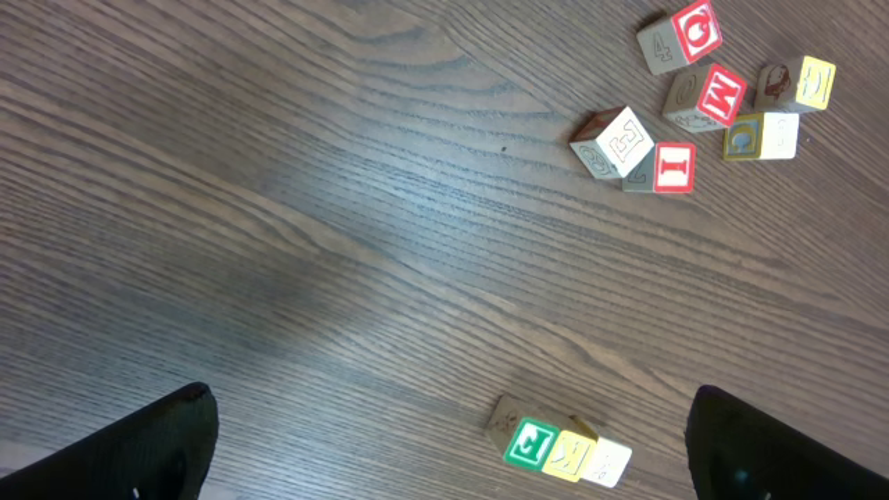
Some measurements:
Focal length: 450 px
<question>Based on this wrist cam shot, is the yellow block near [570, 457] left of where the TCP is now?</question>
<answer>no</answer>
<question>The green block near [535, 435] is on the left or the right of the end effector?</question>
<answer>right</answer>
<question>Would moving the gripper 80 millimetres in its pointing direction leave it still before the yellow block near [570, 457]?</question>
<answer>yes</answer>
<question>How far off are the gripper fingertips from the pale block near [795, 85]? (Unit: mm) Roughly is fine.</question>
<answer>338 millimetres</answer>
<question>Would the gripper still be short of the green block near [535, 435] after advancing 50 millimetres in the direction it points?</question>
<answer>yes</answer>
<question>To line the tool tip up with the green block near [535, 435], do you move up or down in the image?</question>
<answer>down</answer>
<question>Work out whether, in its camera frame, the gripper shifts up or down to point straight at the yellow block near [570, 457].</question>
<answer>down</answer>
